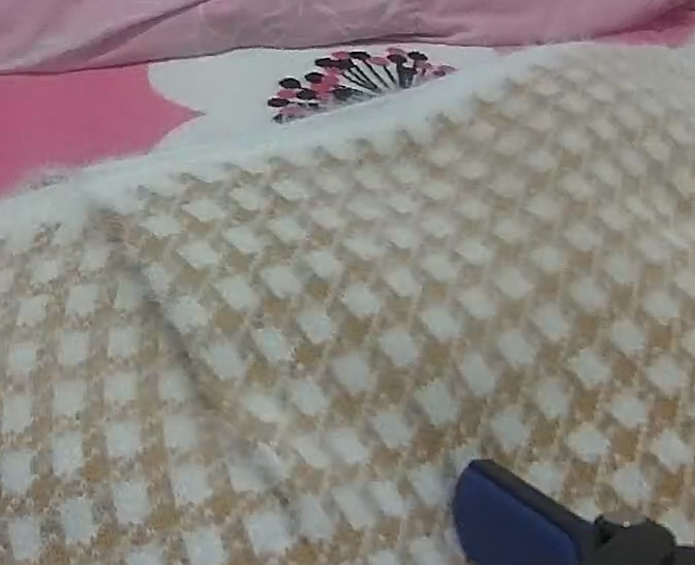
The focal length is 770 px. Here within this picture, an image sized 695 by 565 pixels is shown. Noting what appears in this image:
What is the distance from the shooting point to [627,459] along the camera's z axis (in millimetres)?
155

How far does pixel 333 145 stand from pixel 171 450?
102mm

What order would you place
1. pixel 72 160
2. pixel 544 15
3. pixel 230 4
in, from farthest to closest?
pixel 544 15, pixel 230 4, pixel 72 160

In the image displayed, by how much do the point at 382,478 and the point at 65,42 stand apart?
30.9 centimetres

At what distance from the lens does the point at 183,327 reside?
0.168 meters

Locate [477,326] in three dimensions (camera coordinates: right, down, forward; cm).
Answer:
(3.0, 1.0, 17.5)

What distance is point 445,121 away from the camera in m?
0.224

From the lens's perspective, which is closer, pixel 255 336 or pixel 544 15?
pixel 255 336

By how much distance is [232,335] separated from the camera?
16.9 cm

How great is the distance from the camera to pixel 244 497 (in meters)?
0.149

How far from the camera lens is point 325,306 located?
17.7 cm

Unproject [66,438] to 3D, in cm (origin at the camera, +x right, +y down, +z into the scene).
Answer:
(-5.7, 3.2, 15.1)

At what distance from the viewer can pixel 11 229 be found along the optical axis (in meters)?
0.188

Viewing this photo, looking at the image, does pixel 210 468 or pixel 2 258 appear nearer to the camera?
pixel 210 468

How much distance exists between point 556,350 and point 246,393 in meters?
0.070

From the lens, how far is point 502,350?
6.75 inches

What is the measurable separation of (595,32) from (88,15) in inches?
12.46

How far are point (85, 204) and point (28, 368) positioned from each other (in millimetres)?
51

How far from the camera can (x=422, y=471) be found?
0.521 ft

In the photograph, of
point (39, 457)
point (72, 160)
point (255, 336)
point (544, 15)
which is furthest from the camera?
point (544, 15)

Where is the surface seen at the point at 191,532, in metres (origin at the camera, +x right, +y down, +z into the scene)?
(-0.029, 0.048, 0.143)

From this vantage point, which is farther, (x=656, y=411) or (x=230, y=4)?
(x=230, y=4)
